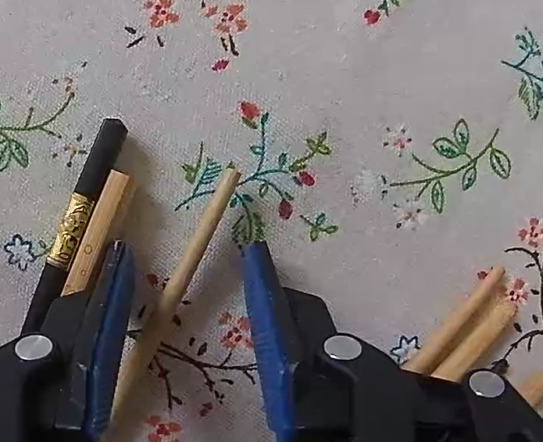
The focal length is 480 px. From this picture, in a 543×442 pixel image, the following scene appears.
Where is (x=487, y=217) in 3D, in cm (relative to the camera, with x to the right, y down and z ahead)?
(6.7, 0.1, 13.9)

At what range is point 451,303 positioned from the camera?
13.7 centimetres

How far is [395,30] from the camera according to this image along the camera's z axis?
13.4cm

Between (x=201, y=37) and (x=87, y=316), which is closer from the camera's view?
(x=87, y=316)

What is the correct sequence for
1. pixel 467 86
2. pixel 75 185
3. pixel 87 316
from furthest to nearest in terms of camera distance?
pixel 467 86 → pixel 75 185 → pixel 87 316

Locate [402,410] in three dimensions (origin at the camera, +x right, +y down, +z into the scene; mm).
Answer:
(22, 31, 72)

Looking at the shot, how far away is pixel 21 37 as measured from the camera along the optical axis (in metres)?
0.12

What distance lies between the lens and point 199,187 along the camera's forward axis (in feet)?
0.41

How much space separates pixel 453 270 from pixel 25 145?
0.13 meters

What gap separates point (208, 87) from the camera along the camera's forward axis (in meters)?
0.13

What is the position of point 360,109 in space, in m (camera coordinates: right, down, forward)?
(0.026, -0.031, 0.133)

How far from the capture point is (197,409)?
126mm

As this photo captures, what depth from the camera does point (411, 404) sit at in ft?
0.24

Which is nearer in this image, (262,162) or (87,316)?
(87,316)

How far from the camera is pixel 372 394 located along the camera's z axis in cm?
7.5

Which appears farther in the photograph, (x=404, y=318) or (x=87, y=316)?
(x=404, y=318)

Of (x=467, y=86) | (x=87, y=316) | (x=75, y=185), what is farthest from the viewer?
(x=467, y=86)

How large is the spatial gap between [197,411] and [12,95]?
0.10 metres

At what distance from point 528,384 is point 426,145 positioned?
0.09m

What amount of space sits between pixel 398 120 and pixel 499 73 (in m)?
0.04

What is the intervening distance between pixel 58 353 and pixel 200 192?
6.1 centimetres

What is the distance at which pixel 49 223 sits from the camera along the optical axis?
4.73 inches

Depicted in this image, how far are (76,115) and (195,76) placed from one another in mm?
35
